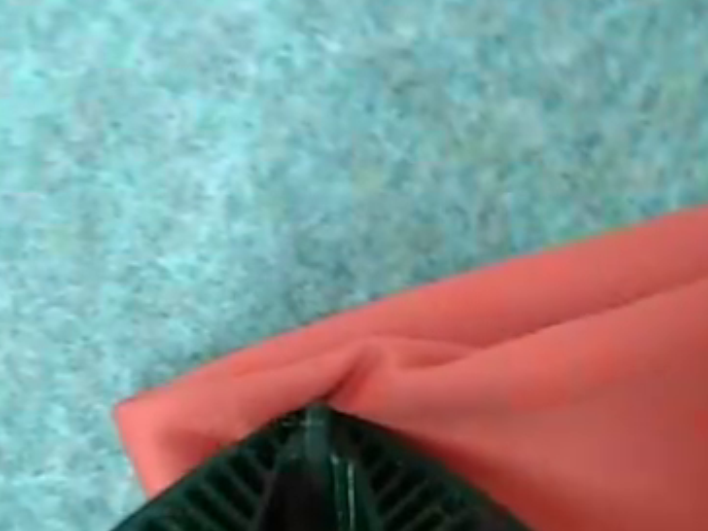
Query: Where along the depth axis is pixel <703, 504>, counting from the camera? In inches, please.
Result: 4.6 in
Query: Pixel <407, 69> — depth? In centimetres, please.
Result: 11.4 cm
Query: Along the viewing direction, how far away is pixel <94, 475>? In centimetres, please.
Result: 12.2 cm
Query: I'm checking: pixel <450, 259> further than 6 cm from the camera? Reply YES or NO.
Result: YES
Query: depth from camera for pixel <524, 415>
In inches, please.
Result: 4.5 in
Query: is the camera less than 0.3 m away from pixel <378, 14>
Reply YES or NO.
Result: YES
